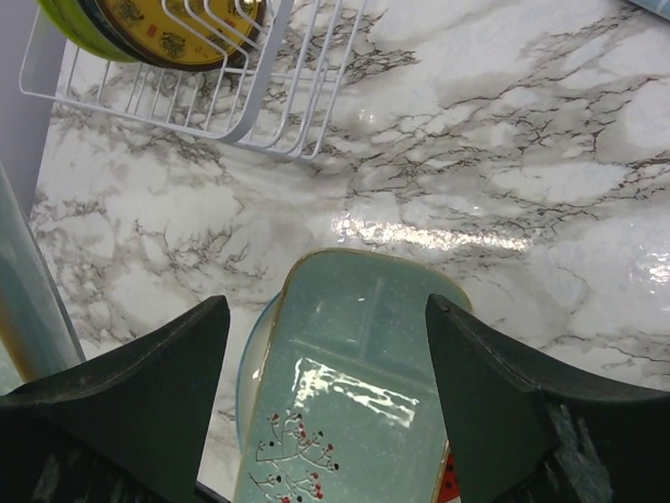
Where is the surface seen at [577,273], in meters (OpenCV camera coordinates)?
(0.143, 0.013, 0.248)

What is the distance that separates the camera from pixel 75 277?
0.525 m

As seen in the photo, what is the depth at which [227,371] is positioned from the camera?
0.380 meters

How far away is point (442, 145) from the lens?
0.987 ft

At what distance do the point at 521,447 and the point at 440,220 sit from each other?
0.236 meters

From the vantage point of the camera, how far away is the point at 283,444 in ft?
0.982

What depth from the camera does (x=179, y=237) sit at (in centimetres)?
43.4

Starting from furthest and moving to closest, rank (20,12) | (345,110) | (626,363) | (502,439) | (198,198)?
1. (20,12)
2. (198,198)
3. (345,110)
4. (626,363)
5. (502,439)

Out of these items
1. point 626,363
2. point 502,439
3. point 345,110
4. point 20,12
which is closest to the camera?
point 502,439

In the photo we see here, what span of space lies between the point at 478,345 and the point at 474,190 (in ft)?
0.689

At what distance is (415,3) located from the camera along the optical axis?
1.068 ft

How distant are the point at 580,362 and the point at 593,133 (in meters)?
0.136

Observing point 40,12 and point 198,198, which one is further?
point 40,12

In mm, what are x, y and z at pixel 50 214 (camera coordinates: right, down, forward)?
(-381, -50, 574)

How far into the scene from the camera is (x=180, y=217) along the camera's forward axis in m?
0.437

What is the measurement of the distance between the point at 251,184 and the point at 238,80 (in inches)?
4.34

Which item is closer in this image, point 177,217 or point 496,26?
point 496,26

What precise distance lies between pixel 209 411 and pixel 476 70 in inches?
10.89

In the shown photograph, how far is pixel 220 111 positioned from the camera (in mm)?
424

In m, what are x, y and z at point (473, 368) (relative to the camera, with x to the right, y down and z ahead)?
(0.031, 0.026, 0.094)

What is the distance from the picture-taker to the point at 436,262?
0.293m

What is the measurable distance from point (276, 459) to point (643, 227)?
274mm
